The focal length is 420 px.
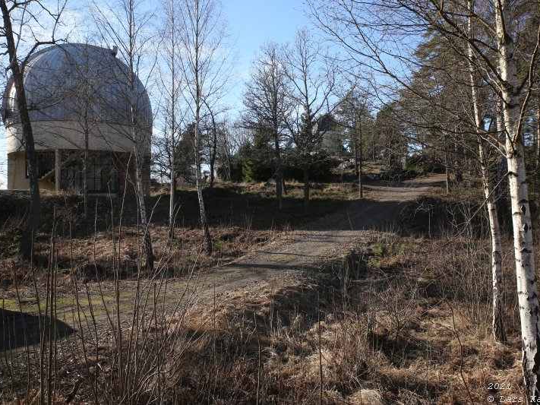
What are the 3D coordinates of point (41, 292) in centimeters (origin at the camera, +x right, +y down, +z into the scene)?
(-557, 219, 1045)

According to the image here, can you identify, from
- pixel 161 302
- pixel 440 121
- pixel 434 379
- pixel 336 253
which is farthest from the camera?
pixel 336 253

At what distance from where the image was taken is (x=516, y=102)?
349 centimetres

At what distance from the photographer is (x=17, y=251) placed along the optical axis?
48.6 ft

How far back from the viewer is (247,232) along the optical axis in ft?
60.1

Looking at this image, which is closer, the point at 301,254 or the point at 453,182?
the point at 453,182

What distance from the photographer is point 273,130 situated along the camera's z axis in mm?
21583

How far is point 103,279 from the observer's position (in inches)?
480

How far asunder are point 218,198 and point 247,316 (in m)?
17.8

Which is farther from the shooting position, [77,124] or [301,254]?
[77,124]

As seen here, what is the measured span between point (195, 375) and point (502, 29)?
464 cm

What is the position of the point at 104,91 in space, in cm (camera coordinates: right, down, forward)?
(-741, -497, 1911)

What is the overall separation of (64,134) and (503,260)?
23.4 metres

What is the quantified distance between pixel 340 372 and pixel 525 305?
2.85 metres

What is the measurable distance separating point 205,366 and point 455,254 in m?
6.63

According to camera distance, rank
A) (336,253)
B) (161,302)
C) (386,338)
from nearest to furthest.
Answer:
1. (386,338)
2. (161,302)
3. (336,253)

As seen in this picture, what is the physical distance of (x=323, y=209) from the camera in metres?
22.8

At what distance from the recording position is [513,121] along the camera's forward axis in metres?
3.49

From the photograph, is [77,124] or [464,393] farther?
[77,124]

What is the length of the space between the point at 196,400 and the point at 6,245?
15.1m

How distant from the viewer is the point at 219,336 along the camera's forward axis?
6.53 metres

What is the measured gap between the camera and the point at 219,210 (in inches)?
920

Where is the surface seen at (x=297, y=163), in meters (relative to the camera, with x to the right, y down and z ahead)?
(1.42, -2.01, 21.80)
